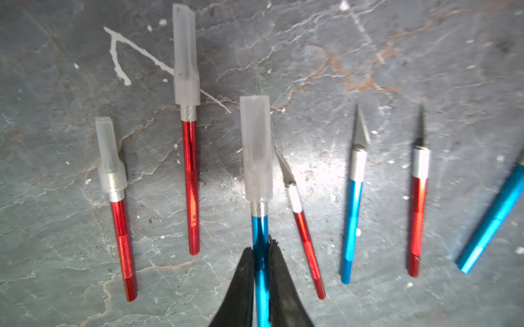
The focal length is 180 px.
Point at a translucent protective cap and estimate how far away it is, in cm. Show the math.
Pixel: (184, 36)
Endpoints: (174, 55), (196, 54)
Span in pixels = sqrt((196 - 174)**2 + (55 - 54)**2) = 22 px
Real span ~ 1.0 cm
Depth = focal length * real span / span in pixels = 180 * 1.0 / 22 = 8.2 cm
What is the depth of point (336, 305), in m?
0.174
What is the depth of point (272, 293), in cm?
7.1
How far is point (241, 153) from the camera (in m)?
0.115
